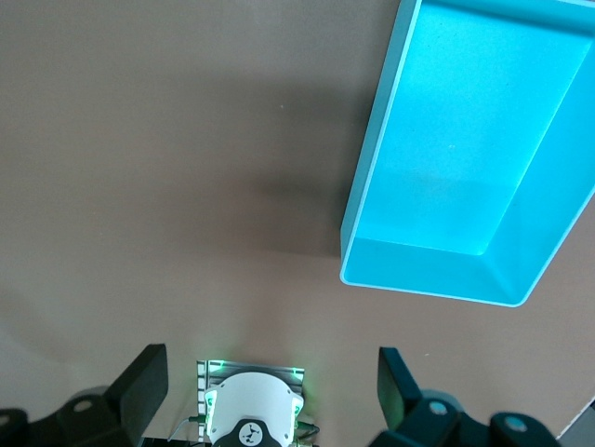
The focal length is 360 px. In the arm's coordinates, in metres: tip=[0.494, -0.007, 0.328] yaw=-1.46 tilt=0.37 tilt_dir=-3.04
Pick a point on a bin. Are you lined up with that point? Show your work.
Bin: at (447, 185)
Where the gripper would land: (289, 150)
Error right in the image ≈ 0.212 m
Error up in the image ≈ -0.050 m
Image right, in the arm's axes = (cos(yaw), sin(yaw)) = (cos(-1.46), sin(-1.46)) = (0.111, -0.994)
Image up, in the arm's axes = (-sin(yaw), cos(yaw)) = (0.994, 0.111)
Move = error right * image right + error up * image up = 0.212 * (0.111, -0.994) + (-0.050) * (0.994, 0.111) = (-0.026, -0.216) m
New position = tip + move = (0.494, -0.007) + (-0.026, -0.216) = (0.468, -0.223) m
Distance to move = sqrt((-0.026)^2 + (-0.216)^2) = 0.218 m
Lined up (within 0.02 m)? 0.218 >= 0.02, so no
